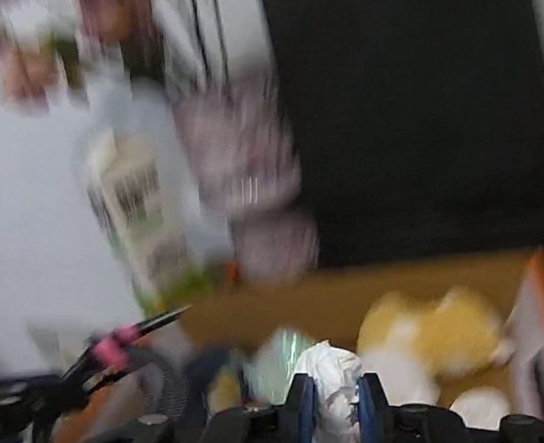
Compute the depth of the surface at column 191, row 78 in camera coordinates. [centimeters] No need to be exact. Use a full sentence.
The surface at column 191, row 78 lies at roughly 47 cm from the camera.
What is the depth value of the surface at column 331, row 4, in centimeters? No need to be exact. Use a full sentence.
The distance from the camera to the surface at column 331, row 4 is 39 cm.
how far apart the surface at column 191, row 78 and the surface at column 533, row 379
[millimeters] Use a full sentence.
The surface at column 533, row 379 lies at a distance from the surface at column 191, row 78 of about 404 mm.
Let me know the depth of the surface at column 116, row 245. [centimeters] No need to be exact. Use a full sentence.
The distance between the lens and the surface at column 116, row 245 is 50 cm.
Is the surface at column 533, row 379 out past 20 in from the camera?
no
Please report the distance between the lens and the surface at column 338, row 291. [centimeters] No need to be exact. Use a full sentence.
The camera sees the surface at column 338, row 291 at a depth of 37 cm.
